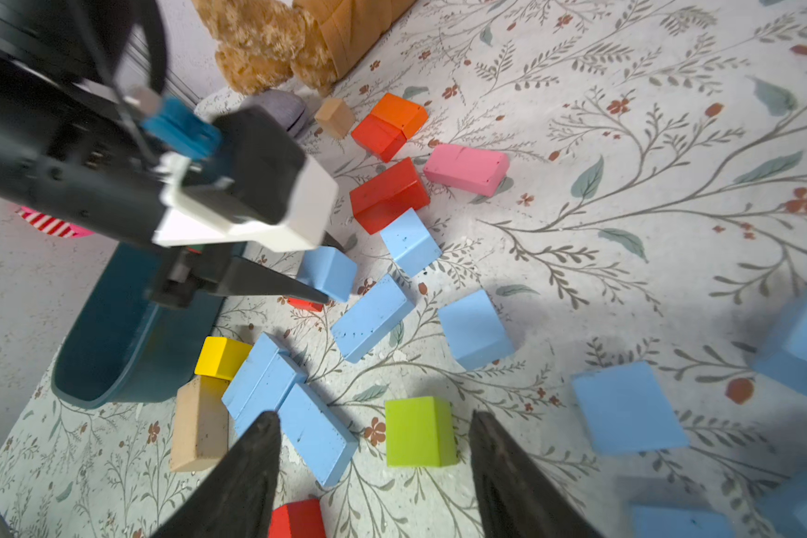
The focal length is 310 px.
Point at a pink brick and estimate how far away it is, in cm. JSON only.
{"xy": [467, 168], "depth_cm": 23.9}
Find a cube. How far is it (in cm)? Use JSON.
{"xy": [479, 343], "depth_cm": 16.7}
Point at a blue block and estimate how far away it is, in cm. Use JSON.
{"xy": [625, 406], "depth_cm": 12.8}
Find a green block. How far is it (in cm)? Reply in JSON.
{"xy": [420, 443], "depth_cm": 16.0}
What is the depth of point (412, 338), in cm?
21.8
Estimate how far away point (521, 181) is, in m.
0.230
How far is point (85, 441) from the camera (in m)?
0.355
